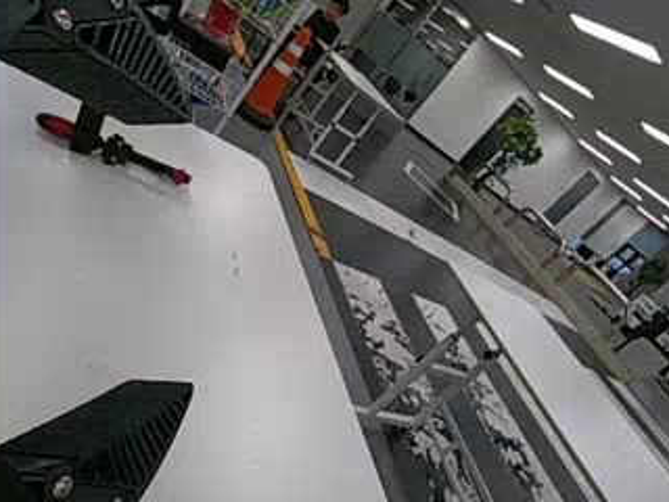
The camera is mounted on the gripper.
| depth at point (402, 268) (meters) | 3.33 |
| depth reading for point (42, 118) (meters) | 0.59 |
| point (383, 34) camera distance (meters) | 6.78 |
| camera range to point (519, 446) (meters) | 2.45 |
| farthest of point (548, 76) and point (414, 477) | point (548, 76) |
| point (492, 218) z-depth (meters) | 7.00 |
